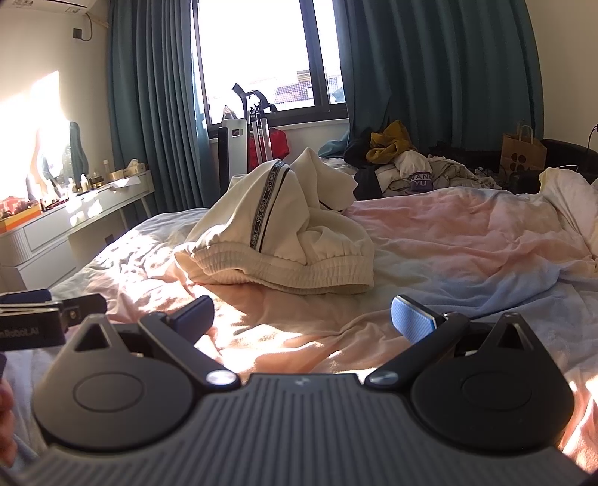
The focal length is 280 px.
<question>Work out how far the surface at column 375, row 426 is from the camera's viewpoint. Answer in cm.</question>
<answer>4.2 cm</answer>
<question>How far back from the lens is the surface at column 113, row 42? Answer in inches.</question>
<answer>55.7 in</answer>
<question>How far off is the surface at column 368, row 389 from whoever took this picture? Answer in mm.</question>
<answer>54 mm</answer>
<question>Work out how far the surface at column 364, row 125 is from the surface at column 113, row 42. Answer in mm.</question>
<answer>2062 mm</answer>
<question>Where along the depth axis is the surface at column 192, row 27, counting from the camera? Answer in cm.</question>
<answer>142.4 cm</answer>
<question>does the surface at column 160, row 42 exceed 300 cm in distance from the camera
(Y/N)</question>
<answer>N</answer>
